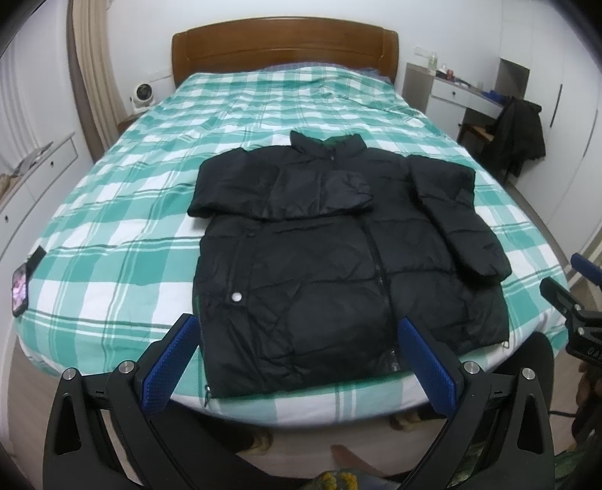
(1) Estimate the depth separation of point (x=454, y=108) relative to point (x=127, y=285). Measure in cm. Return JSON.
Solution: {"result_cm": 109.1}
(2) Which is nearer in depth, point (x=358, y=245) or point (x=272, y=306)? Return JSON.
Solution: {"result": "point (x=272, y=306)"}
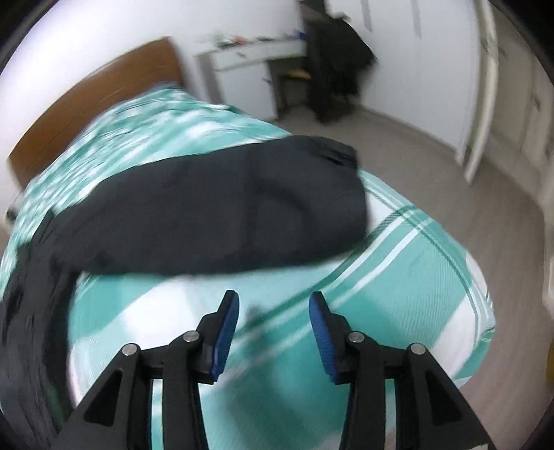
(3) Which is nearer in depth, point (x=172, y=177) or point (x=379, y=222)? Return JSON.
Solution: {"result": "point (x=379, y=222)"}
